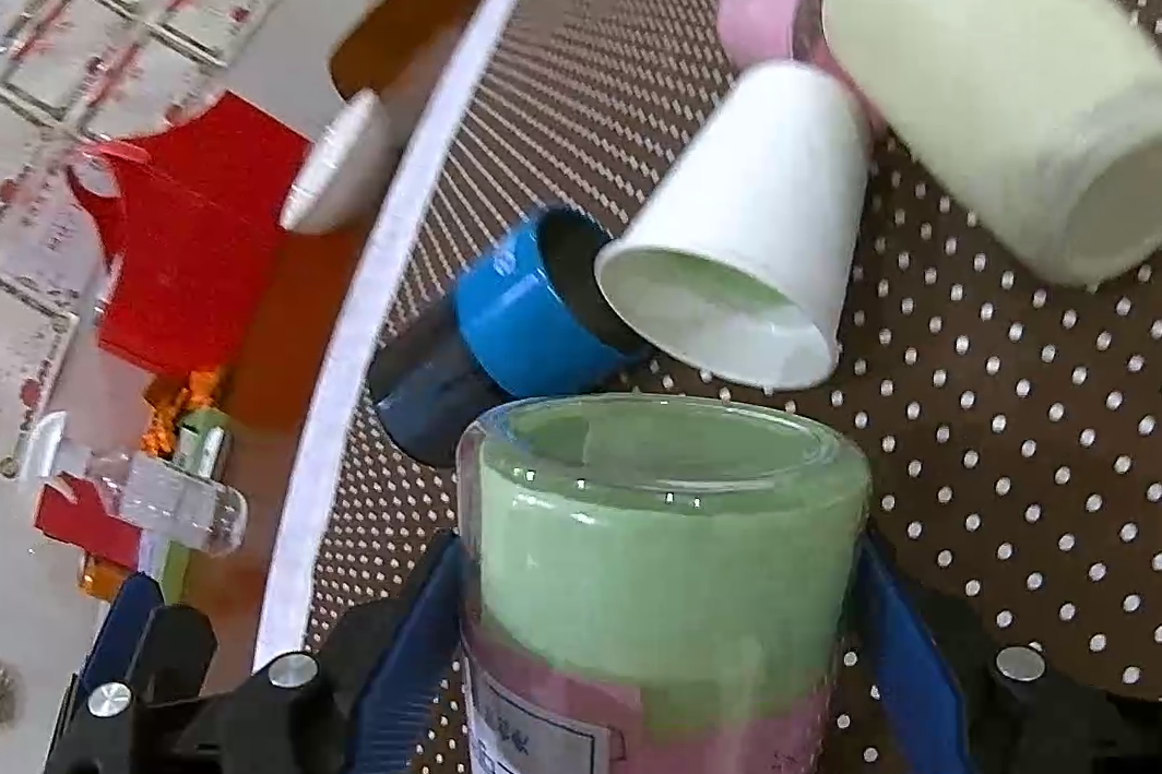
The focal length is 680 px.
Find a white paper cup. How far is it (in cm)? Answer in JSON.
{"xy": [740, 258], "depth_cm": 15.9}
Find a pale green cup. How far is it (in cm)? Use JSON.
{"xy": [1014, 94], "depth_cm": 12.5}
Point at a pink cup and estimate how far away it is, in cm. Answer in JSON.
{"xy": [773, 7], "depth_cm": 20.6}
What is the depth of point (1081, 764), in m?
0.053
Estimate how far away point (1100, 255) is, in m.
0.136
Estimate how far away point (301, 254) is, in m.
0.720
